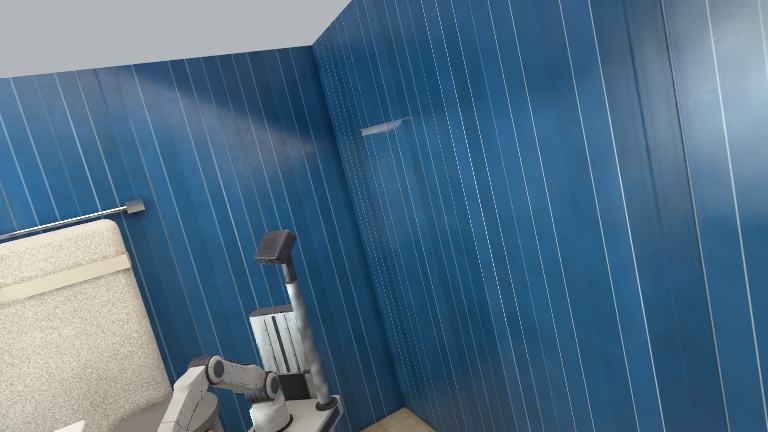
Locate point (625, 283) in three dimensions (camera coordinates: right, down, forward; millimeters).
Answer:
(728, 203, 1318)

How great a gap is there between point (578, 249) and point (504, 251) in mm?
359

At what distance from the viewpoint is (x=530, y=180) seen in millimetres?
1535

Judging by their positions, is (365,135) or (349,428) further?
(349,428)

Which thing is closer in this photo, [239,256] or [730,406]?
[730,406]

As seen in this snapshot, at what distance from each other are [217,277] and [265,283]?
0.286 m

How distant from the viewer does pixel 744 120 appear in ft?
3.124

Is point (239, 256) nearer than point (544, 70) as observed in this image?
No

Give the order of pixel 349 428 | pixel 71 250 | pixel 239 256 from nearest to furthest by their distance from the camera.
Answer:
1. pixel 71 250
2. pixel 239 256
3. pixel 349 428

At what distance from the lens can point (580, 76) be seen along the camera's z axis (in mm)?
1261

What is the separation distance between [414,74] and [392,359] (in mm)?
2036

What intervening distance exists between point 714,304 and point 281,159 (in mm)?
2300

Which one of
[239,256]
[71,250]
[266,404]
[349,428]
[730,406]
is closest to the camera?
[730,406]

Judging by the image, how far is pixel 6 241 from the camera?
2.151 metres

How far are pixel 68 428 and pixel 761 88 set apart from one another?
8.831 ft

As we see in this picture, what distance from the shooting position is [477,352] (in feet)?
7.007

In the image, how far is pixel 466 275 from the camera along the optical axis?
6.683 feet

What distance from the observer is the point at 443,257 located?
2.168 meters

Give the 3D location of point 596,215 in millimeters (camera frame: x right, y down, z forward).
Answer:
(651, -2, 1341)

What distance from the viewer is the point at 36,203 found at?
7.231 feet

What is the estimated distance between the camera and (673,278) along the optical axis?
1.186m

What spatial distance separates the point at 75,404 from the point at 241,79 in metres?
1.937

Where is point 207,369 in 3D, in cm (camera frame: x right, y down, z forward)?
(-53.7, 46.7, 133.0)
